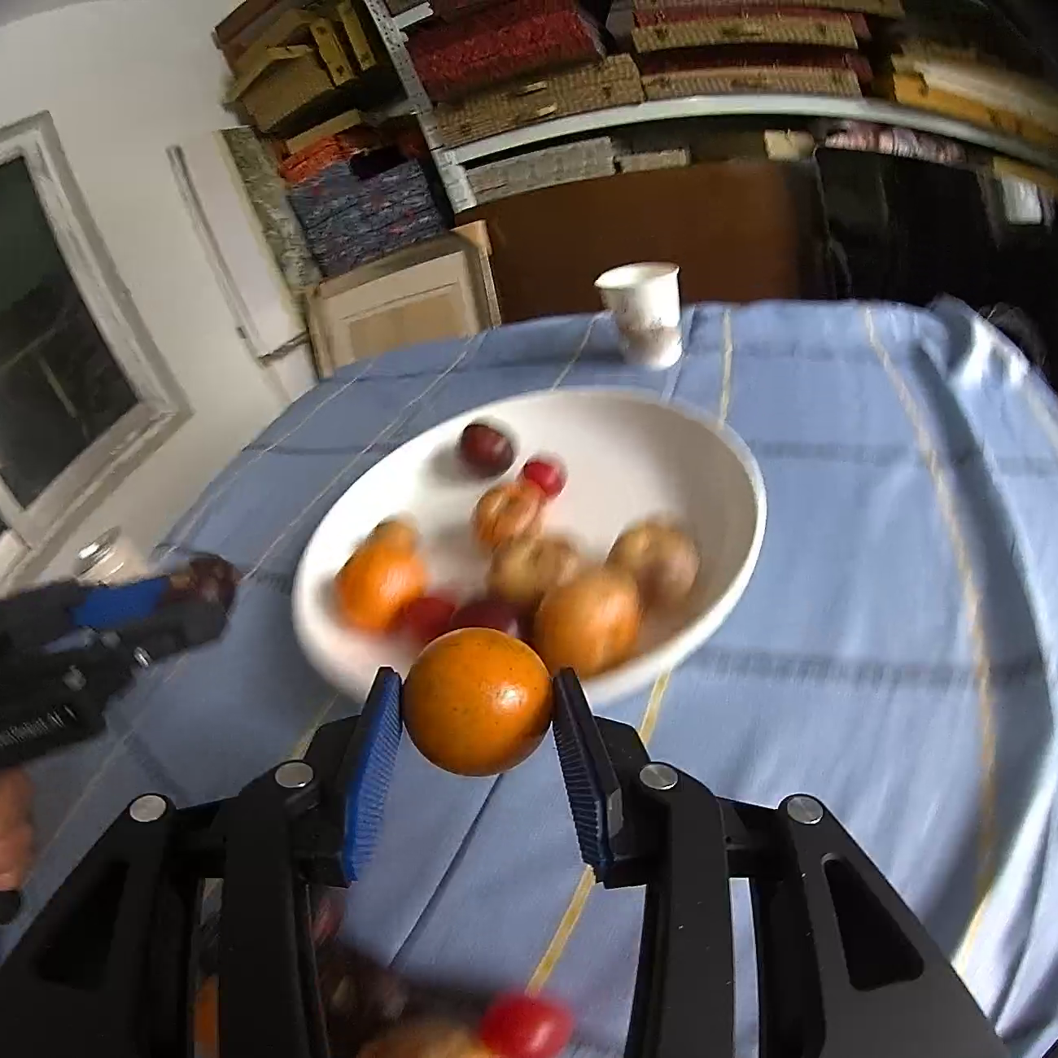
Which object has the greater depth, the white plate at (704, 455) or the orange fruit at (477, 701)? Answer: The white plate is farther.
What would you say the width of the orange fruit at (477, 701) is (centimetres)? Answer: I'd say 3.4 centimetres.
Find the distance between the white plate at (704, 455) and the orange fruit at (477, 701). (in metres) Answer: roughly 0.225 metres
